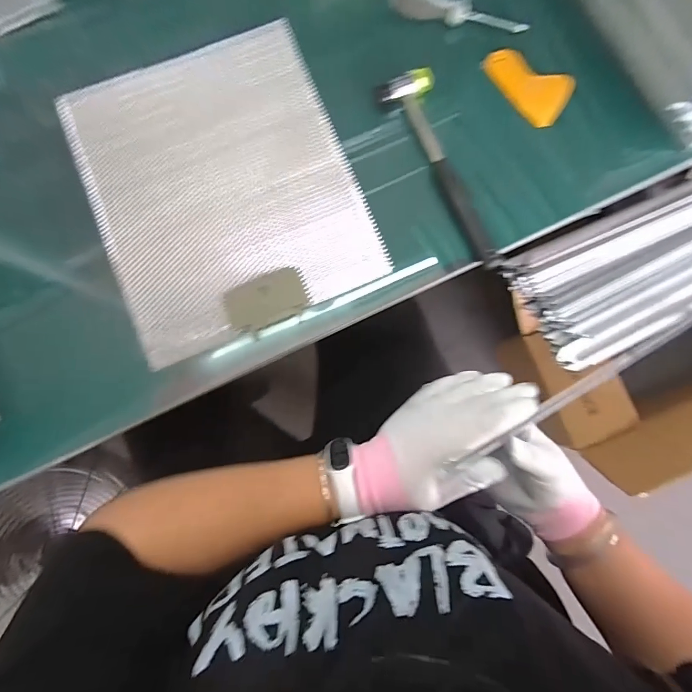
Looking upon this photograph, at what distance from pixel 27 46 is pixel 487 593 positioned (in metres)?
0.739

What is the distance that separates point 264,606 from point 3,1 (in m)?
0.652

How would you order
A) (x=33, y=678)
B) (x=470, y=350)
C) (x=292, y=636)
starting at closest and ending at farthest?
(x=292, y=636) → (x=33, y=678) → (x=470, y=350)

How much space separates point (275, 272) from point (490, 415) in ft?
0.870

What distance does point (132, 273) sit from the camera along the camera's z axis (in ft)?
1.382

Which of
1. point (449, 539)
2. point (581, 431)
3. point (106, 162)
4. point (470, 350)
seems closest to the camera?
point (449, 539)

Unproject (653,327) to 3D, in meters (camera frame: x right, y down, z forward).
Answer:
(0.469, -0.028, 0.596)

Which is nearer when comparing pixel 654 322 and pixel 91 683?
pixel 91 683

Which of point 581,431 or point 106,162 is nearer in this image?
point 106,162

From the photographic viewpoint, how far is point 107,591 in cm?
35.6

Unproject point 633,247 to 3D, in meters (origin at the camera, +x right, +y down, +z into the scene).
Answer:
(0.425, -0.145, 0.576)

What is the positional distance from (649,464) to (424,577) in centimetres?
66.6

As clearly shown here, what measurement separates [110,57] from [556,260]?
0.678 metres

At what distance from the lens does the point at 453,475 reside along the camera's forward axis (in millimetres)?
311

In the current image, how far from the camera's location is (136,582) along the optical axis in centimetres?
37.5

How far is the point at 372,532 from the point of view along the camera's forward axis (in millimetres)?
297

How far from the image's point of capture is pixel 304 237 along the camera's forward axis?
441mm

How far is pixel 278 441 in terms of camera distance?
70.8 cm

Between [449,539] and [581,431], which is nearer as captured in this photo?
[449,539]

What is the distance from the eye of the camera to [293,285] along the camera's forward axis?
1.419ft

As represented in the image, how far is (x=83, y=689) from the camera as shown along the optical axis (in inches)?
13.32

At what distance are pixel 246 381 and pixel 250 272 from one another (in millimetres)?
304

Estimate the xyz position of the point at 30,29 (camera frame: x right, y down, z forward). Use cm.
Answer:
(-37.0, -37.2, 46.7)
